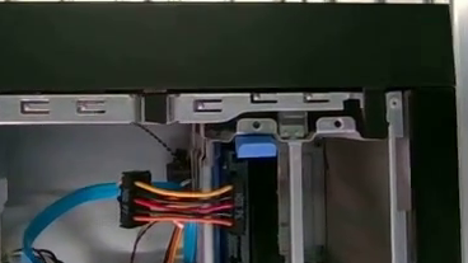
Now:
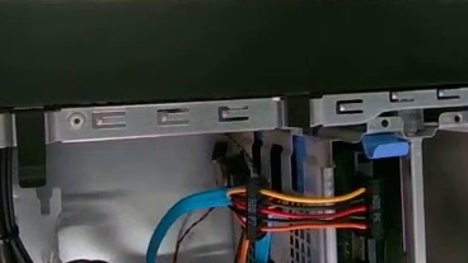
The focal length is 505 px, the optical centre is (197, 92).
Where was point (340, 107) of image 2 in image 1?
[197, 105]
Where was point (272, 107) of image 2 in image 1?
[130, 102]
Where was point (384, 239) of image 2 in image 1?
[258, 238]
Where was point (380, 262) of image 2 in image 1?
[251, 260]
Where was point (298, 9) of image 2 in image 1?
[154, 14]
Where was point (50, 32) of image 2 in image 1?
out of view
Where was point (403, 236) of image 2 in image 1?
[283, 238]
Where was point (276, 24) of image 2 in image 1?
[132, 27]
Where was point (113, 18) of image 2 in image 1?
out of view
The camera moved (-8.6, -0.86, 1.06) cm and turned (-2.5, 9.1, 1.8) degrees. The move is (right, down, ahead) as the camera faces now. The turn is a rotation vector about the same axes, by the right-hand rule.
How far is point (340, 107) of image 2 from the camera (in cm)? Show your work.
Match in image 1: (197, 105)
Lens distortion: small
Corrected for the turn = (197, 105) rotated by (2.5, -9.1, -1.8) degrees = (116, 84)
Disparity in x = 116 − 340 = -224 px
Pixels from centre = 116 − 197 = -81 px
Depth = (focal length × move right − pixels from centre × move ahead) / disparity = (505 × (-8.6) − (-81) × 1.06) / (-224) = (-4343 − (-85.86)) / (-224) = -4257.14 / (-224) = 19.0 cm
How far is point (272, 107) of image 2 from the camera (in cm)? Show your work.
Match in image 1: (130, 102)
Lens distortion: small
Corrected for the turn = (130, 102) rotated by (2.5, -9.1, -1.8) degrees = (46, 83)
Disparity in x = 46 − 272 = -226 px
Pixels from centre = 46 − 197 = -151 px
Depth = (focal length × move right − pixels from centre × move ahead) / disparity = (505 × (-8.6) − (-151) × 1.06) / (-226) = (-4343 − (-160.06)) / (-226) = -4182.94 / (-226) = 18.5 cm
